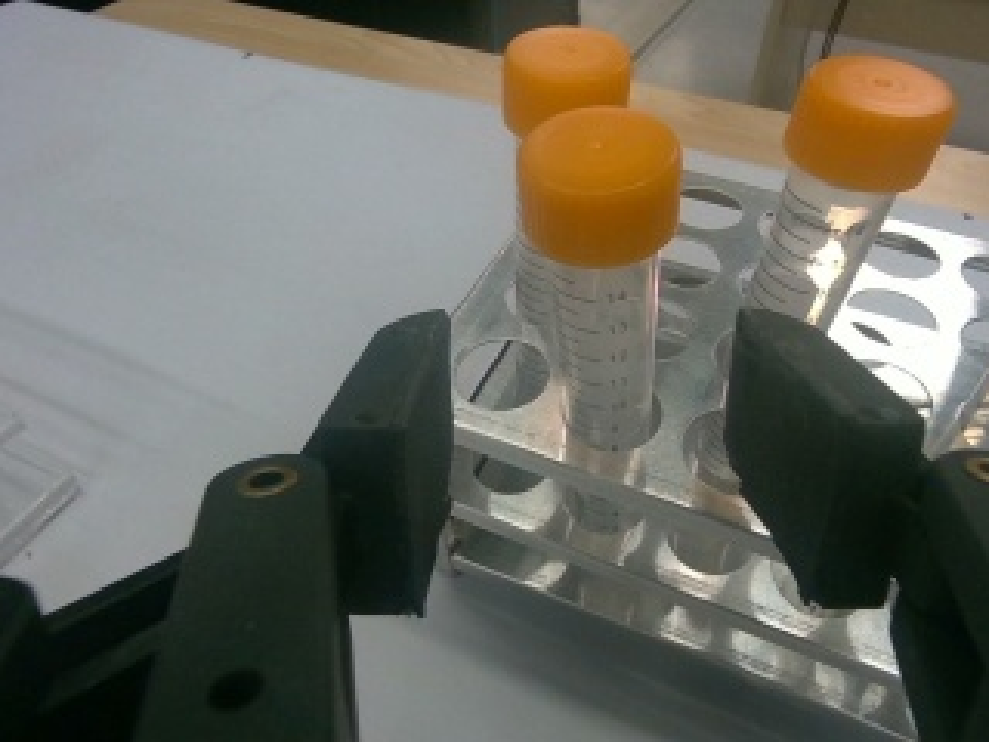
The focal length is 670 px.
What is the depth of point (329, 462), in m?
0.08
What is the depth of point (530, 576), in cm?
16.7
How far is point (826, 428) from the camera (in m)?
0.07
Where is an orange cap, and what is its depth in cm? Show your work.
Pixel: (601, 153)
Edge pixels: (520, 188), (678, 188)
Size in the image = 678 − 520 = 158 px
True size ≈ 1.9 cm
Depth = focal length × true size / size in the image = 670 × 1.9 / 158 = 8.1 cm
